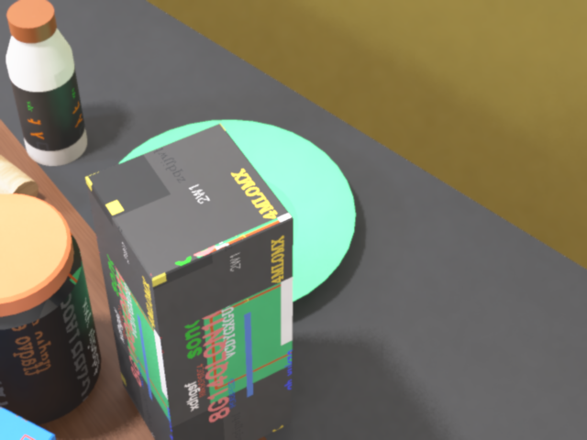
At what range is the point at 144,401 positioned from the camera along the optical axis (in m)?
0.698

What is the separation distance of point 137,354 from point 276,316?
8.4cm

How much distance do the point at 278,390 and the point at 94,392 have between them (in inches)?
4.83

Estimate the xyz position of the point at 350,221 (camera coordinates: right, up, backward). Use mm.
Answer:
(38, -1, -807)

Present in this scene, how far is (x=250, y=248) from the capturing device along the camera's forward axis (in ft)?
1.908

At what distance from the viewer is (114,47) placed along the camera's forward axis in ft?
3.094

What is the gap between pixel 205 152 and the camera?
0.610 metres

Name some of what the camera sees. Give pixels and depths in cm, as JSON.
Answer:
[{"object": "box", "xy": [198, 288], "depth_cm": 58.1}]

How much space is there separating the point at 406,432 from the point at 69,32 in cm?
43.2

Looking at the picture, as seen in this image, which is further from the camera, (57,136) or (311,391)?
(57,136)

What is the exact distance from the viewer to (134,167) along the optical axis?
0.603 meters

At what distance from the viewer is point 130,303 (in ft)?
2.044

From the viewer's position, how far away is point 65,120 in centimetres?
83.3

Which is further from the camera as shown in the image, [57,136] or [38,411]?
[57,136]

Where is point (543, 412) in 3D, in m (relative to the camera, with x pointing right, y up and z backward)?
(0.151, -0.116, -0.734)

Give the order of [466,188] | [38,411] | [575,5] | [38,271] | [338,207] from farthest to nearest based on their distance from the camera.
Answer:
[466,188] → [575,5] → [338,207] → [38,411] → [38,271]

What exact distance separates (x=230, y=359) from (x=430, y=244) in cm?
22.4

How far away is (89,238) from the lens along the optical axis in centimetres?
81.8
